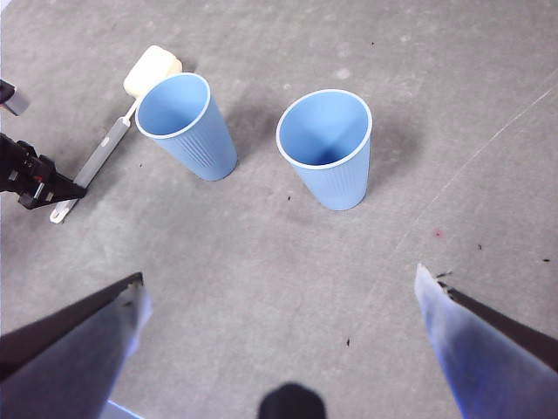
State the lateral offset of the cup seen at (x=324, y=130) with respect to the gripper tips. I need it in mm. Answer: right: 39mm
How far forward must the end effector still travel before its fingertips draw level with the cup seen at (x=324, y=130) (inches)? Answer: 10.8in
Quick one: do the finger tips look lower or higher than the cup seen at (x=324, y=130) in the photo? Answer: lower
